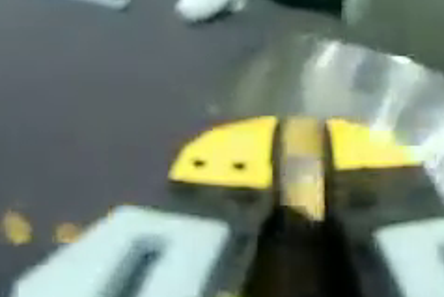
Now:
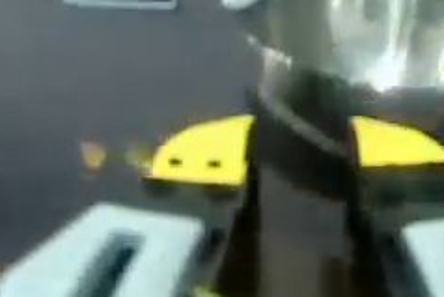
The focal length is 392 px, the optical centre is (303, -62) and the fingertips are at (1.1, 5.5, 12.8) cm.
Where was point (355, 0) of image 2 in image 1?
[348, 63]
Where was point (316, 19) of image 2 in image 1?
[300, 80]
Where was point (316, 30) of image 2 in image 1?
[298, 92]
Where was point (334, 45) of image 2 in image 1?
[308, 107]
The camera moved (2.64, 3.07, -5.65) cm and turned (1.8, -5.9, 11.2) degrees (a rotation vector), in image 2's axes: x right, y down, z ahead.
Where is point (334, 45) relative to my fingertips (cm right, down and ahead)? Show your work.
Same point in image 1: (308, 107)
Lens distortion: large, but it mostly cancels out here
With the camera's turn undone = (308, 107) rotated by (-1.8, 5.9, -11.2) degrees = (384, 115)
Shift in y = 115 - 45 = 70 px
Pixels from centre = 115 - (-62) = 177 px
Depth = (focal length * move down - pixels from centre * move ahead) / shift = (392 * 3.07 - 177 * (-5.65)) / 70 = (1203.44 - (-1000.05)) / 70 = 2203.49 / 70 = 31.5 cm
Right of the camera ~ 2.6 cm
Down from the camera ~ 8.8 cm
From the fingertips = (right, down, depth) - fingertips = (2.6, 8.8, 31.5) - (1.1, 5.5, 12.8) = (1.5, 3.3, 18.7) cm
Between the fingers? no
